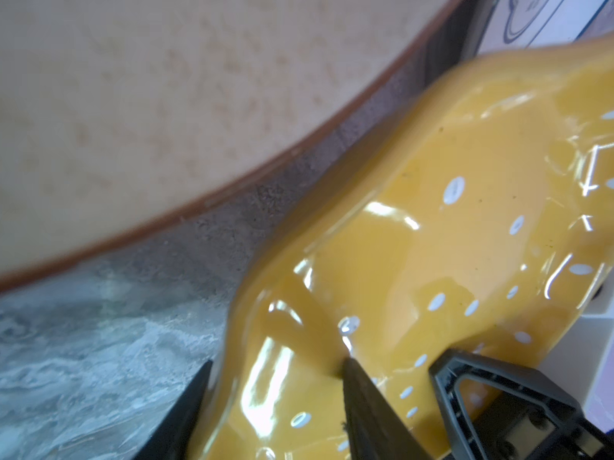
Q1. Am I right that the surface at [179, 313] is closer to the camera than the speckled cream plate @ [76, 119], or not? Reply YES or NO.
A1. NO.

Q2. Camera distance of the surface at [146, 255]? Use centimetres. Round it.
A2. About 7 centimetres.

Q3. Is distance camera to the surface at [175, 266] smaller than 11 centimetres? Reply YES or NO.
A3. YES.

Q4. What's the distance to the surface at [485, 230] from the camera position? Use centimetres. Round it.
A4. About 11 centimetres.

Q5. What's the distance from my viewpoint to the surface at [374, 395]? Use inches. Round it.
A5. About 3 inches.

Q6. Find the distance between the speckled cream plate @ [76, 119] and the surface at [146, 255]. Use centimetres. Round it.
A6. About 4 centimetres.

